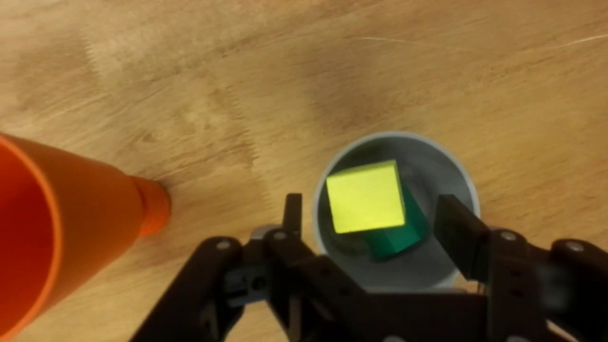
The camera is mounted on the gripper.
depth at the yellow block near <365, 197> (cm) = 16
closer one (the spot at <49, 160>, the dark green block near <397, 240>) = spot at <49, 160>
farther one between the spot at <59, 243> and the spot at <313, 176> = spot at <313, 176>
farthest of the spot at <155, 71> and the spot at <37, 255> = spot at <155, 71>
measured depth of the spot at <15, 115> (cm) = 24
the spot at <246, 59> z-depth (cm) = 24
